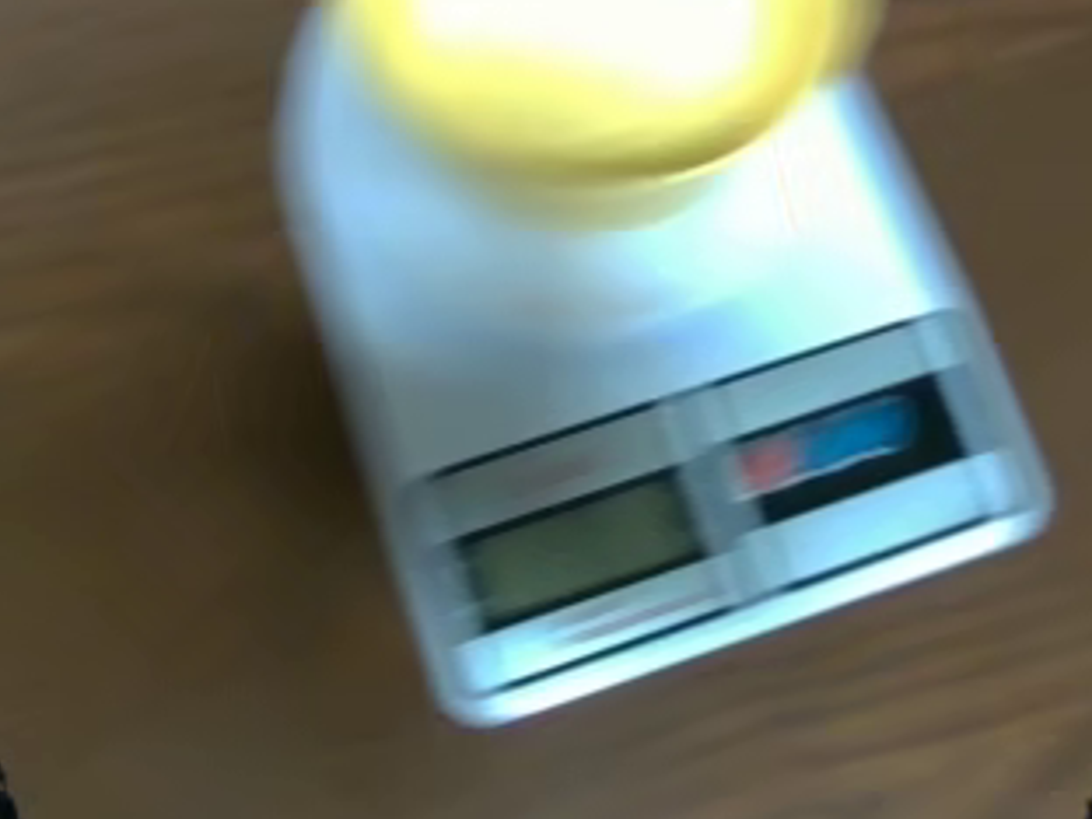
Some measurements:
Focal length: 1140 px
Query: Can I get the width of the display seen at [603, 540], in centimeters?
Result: 2.2cm
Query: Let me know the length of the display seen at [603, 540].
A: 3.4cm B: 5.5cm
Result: B: 5.5cm
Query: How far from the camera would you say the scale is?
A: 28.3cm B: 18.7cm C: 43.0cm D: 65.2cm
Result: A: 28.3cm
